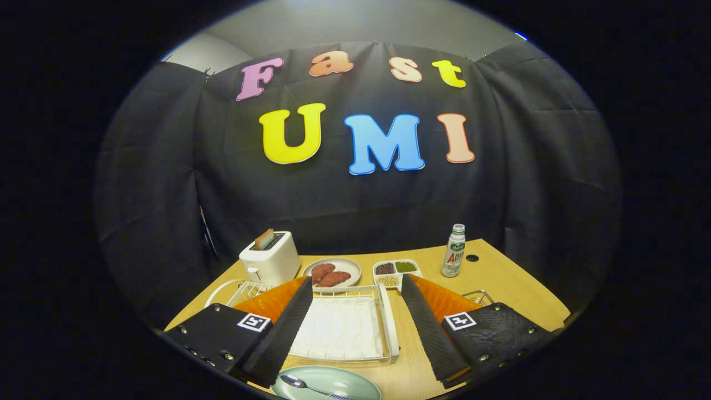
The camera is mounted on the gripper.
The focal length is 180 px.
The depth at the white dish rack located at (344, 324) is 35 centimetres.
Straight-line distance, the round plate located at (350, 268) to the small white divided tray located at (396, 272): 16 centimetres.
In this photo, of the round plate located at (350, 268) and the white toaster located at (270, 258), the one closer to the camera is the white toaster.
distance from the white dish rack located at (344, 324) to the small bottle located at (454, 251) is roughly 38 centimetres
The estimated depth of the small bottle located at (454, 251) from the camera is 46 centimetres.
Seen from the camera, the small white divided tray located at (396, 272) lies at a depth of 55 centimetres.
Measured from the camera, point (363, 95) is 71 centimetres away.
